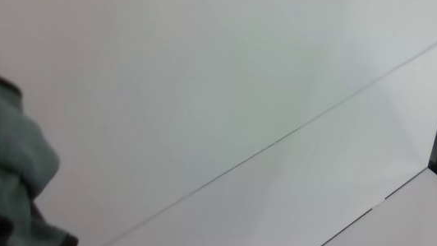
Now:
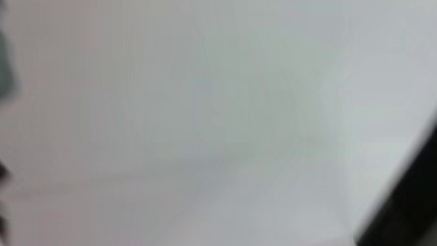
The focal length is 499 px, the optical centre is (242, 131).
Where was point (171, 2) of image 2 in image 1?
[151, 21]
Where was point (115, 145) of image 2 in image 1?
[161, 170]
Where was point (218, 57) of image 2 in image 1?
[218, 50]
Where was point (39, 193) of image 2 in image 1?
[114, 240]
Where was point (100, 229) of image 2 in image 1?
out of view
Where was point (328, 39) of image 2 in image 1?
out of view
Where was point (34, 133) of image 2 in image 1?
[86, 190]
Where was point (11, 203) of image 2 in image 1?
out of view
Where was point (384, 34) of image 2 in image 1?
out of view
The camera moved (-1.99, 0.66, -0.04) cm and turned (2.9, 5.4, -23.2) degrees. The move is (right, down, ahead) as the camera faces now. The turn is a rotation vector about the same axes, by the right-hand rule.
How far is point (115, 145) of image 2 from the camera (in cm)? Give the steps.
Same point in image 1: (161, 170)
Lens distortion: small
Without the rotation = (161, 170) rotated by (-2.9, -5.4, 23.2) degrees = (98, 150)
Shift in x = 98 - 115 = -17 px
Pixels from centre = 98 - 242 = -144 px
Depth = (focal length × move right - pixels from centre × move ahead) / shift = (499 × (-1.99) - (-144) × (-0.04)) / (-17) = (-993.01 - 5.76) / (-17) = -998.77 / (-17) = 58.8 cm
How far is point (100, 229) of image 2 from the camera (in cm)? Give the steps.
Same point in image 1: out of view, so can't triangulate
Depth by eye ≈ 71.1 cm
